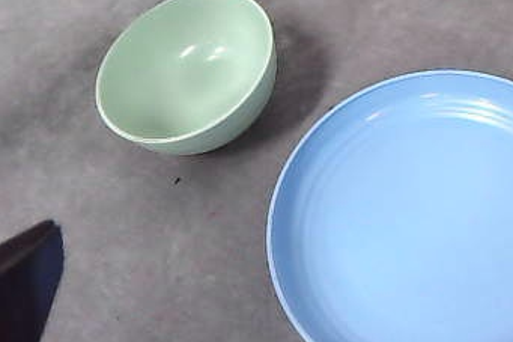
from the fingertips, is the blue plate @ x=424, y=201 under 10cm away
no
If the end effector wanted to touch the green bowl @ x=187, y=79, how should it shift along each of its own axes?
10.0cm left, then 12.7cm down, then 40.6cm forward
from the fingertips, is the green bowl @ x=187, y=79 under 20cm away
no
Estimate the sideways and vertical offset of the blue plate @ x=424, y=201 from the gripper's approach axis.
7.0cm right, then 15.0cm down
